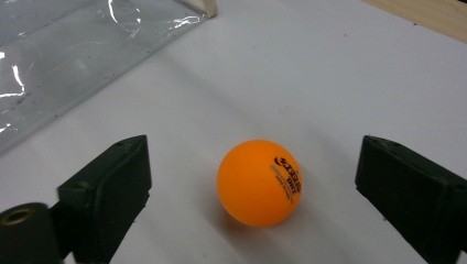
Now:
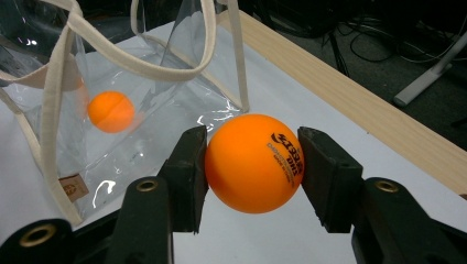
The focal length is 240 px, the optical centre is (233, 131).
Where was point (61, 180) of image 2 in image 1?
out of view
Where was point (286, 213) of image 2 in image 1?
hidden
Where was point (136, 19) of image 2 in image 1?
out of view
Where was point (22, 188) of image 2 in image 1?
out of view
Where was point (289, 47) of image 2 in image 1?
out of view
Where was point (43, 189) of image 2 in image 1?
out of view
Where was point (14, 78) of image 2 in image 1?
out of view
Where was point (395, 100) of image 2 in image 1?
hidden
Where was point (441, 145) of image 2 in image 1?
out of view
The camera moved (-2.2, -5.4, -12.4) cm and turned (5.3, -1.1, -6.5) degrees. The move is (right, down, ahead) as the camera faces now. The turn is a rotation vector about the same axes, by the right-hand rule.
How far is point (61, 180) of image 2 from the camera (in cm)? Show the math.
In image 1: out of view, so can't triangulate
Estimated depth ≈ 22.5 cm
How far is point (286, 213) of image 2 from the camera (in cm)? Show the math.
In image 1: hidden, so can't triangulate
Estimated depth ≈ 25.9 cm
